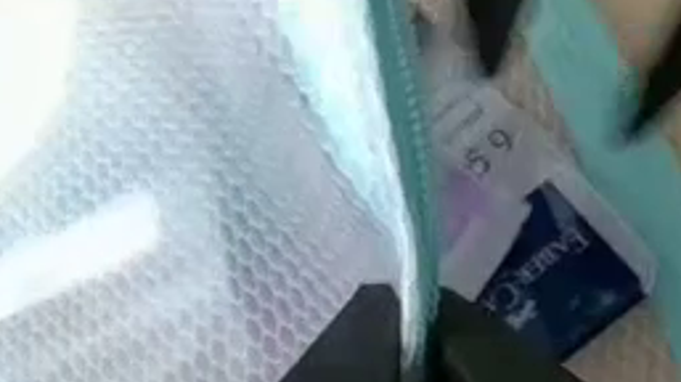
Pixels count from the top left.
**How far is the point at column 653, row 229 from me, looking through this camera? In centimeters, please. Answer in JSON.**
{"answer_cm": 18.0}

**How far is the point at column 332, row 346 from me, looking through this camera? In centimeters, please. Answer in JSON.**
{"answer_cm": 8.3}

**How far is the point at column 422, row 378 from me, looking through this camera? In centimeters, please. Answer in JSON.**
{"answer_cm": 8.7}

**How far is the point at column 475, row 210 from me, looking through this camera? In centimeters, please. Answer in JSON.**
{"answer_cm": 18.5}

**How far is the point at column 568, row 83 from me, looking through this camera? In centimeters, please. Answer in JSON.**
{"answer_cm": 19.5}

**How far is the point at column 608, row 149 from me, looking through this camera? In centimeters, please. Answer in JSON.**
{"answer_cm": 18.8}

